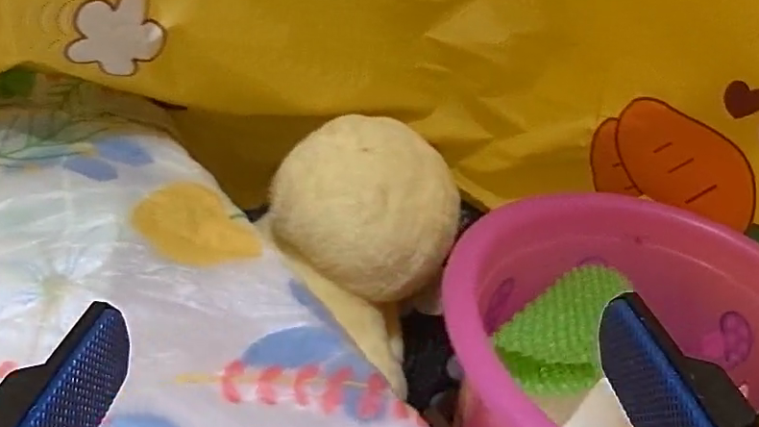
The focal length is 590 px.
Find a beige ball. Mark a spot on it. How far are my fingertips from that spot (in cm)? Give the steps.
Where the fingertips would meet: pixel (362, 298), depth ≈ 13.1 cm
Beige ball: pixel (363, 197), depth ≈ 39.2 cm
Forward = object depth − fingertip depth = 39.2 − 13.1 = 26.1 cm
Right of the fingertips ≈ 0.0 cm
Down from the fingertips ≈ 0.0 cm
Distance = √(forward² + right² + down²) = √(26.1² + 0.0² + 0.0²) = 26.1 cm
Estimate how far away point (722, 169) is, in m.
0.421
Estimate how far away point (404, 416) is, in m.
0.255
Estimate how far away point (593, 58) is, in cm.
48.8
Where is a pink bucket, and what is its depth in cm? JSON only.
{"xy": [721, 293], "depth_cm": 32.2}
